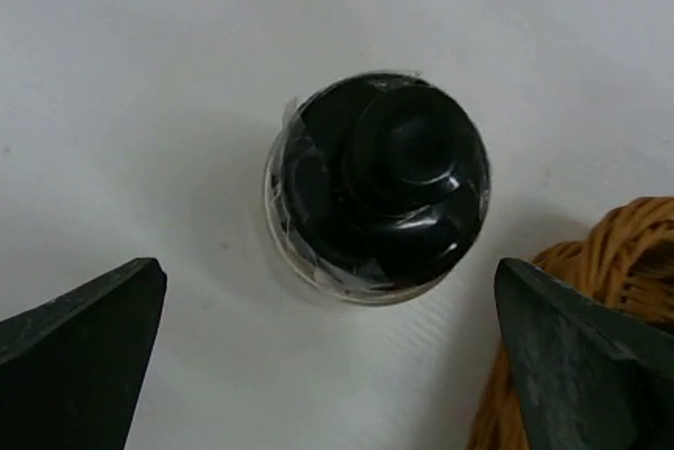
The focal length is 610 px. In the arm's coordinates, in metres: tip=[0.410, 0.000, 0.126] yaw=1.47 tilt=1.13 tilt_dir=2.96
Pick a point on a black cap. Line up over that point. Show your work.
Black cap: pixel (383, 185)
Where the gripper would land: (325, 274)
Gap right in the image ≈ 0.009 m
Gap up in the image ≈ 0.016 m
Image right, in the arm's axes = (cos(yaw), sin(yaw)) = (cos(1.47), sin(1.47)) = (0.101, 0.995)
Image up, in the arm's axes = (-sin(yaw), cos(yaw)) = (-0.995, 0.101)
Move = gap right · image right + gap up · image up = 0.009 · (0.101, 0.995) + 0.016 · (-0.995, 0.101) = (-0.015, 0.011) m
New position = tip + move = (0.410, 0.000) + (-0.015, 0.011) = (0.395, 0.011) m
Distance to move = √((-0.015)² + 0.011²) = 0.019 m
Already lined up (within 0.02 m)? 0.019 < 0.02, so yes
